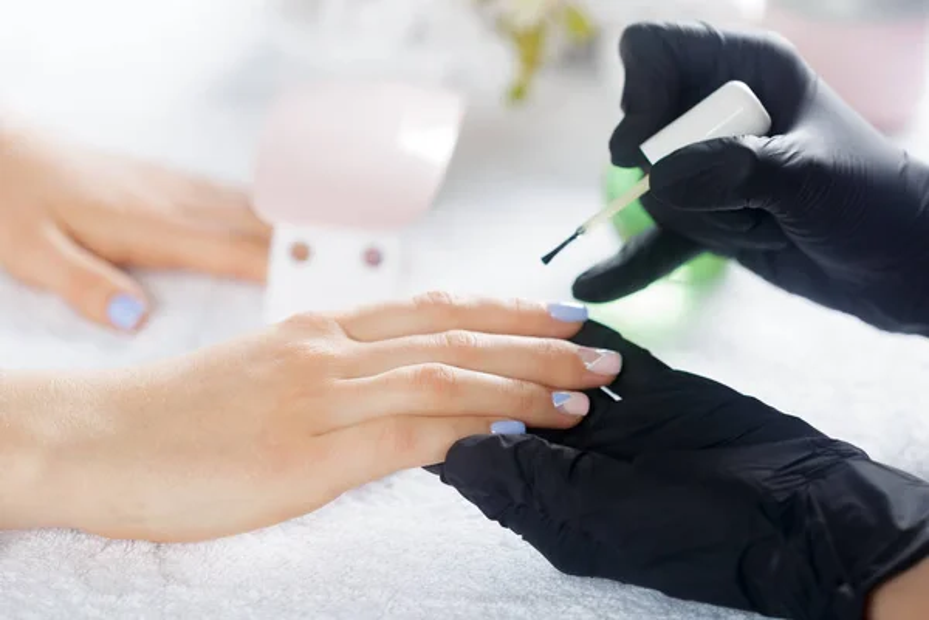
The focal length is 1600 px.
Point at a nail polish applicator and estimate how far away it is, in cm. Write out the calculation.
Pixel: (686, 132)
Opposite edges: (542, 258), (753, 93)
Size in the image = sqrt((753 - 542)**2 + (258 - 93)**2) = 268 px
Actual size ~ 7.0 cm
Depth = focal length * actual size / size in the image = 1600 * 7.0 / 268 = 41.8 cm
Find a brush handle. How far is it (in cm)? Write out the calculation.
Pixel: (618, 205)
Opposite edges: (582, 230), (647, 182)
Size in the image = sqrt((647 - 582)**2 + (230 - 182)**2) = 81 px
Actual size ~ 2.2 cm
Depth = focal length * actual size / size in the image = 1600 * 2.2 / 81 = 43.5 cm
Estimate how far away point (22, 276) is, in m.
0.50
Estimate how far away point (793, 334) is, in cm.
48.2
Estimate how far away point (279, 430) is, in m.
0.42
